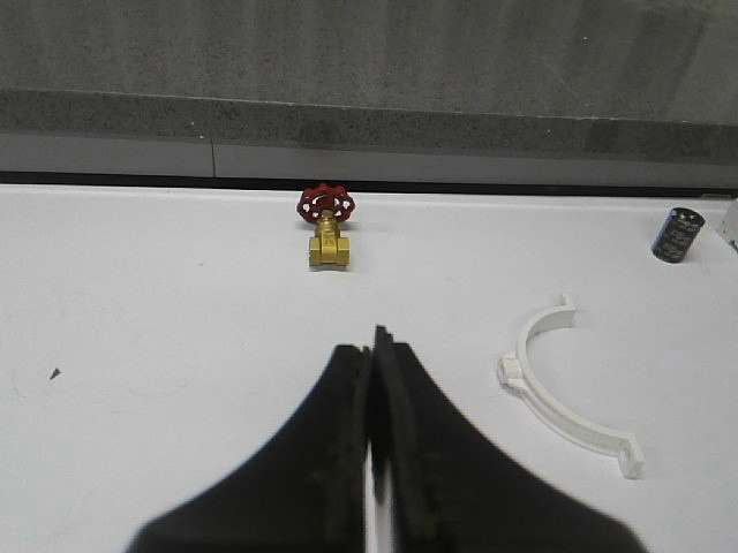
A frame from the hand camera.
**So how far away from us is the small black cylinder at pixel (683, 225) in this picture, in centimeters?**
~52.2 cm

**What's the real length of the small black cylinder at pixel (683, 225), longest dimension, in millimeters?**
~53 mm

